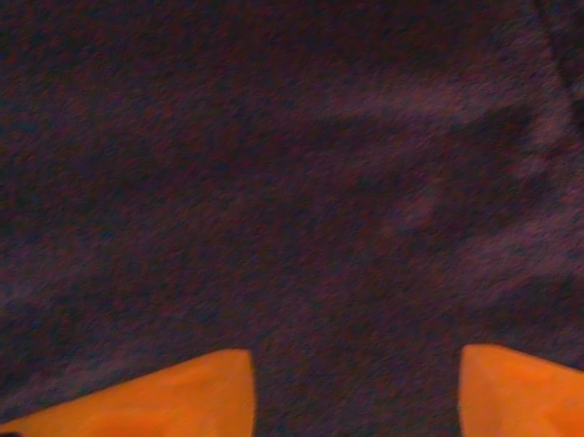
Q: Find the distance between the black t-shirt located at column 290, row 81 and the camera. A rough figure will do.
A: around 14 centimeters
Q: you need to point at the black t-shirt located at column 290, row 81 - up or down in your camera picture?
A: up
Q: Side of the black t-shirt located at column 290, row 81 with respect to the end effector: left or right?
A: left
